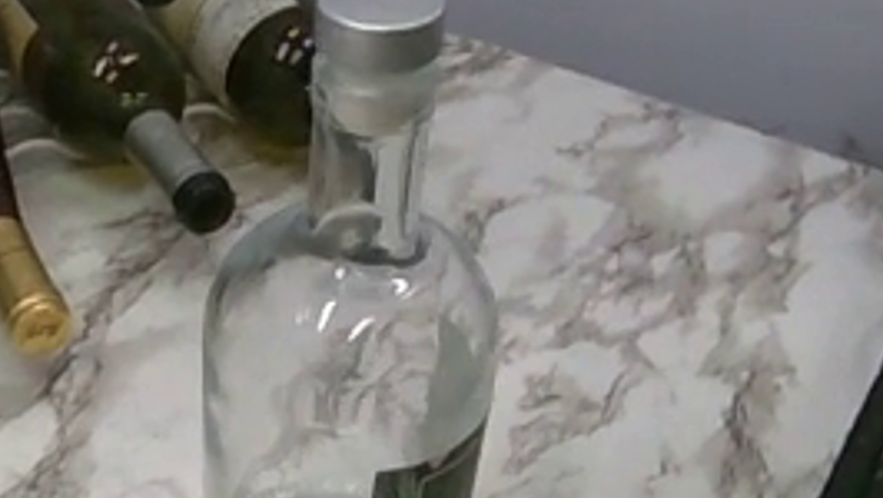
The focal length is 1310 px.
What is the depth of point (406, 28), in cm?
31.6
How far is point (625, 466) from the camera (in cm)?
54.9
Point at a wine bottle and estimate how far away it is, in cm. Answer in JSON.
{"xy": [87, 54], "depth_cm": 64.6}
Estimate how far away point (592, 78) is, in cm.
78.5
